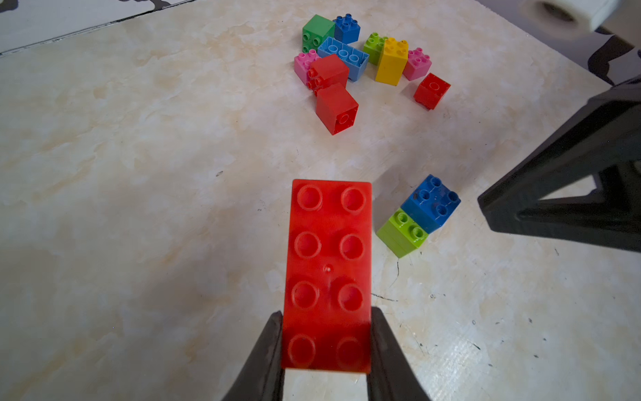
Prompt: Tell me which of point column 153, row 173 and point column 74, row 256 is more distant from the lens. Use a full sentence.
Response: In this photo, of point column 153, row 173 and point column 74, row 256, the more distant one is point column 153, row 173.

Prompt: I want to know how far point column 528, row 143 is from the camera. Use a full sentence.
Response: From the look of it, point column 528, row 143 is 301mm from the camera.

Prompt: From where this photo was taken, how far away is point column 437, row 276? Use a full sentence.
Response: The range from the camera to point column 437, row 276 is 220mm.

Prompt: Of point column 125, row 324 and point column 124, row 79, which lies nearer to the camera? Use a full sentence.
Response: Between point column 125, row 324 and point column 124, row 79, the one that comes first in depth is point column 125, row 324.

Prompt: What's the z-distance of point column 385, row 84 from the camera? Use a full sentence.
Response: Point column 385, row 84 is at a depth of 322mm.

